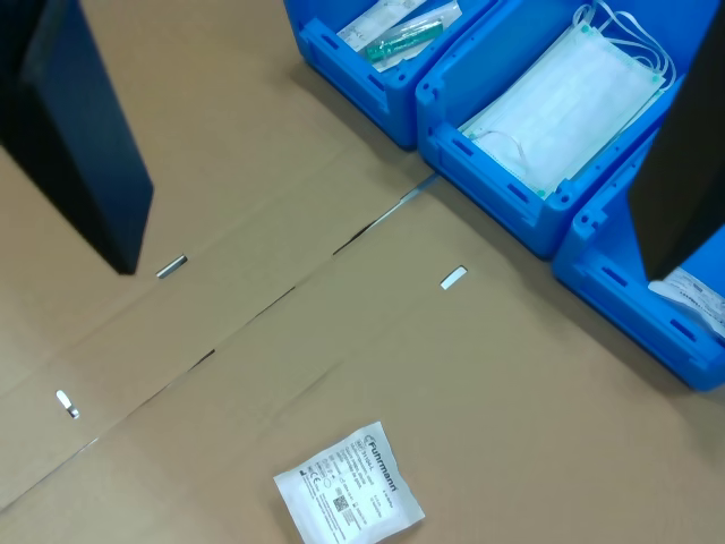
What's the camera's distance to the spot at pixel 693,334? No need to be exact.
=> Roughly 19 in
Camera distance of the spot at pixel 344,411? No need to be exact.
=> Roughly 21 in
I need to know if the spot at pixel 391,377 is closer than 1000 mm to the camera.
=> Yep
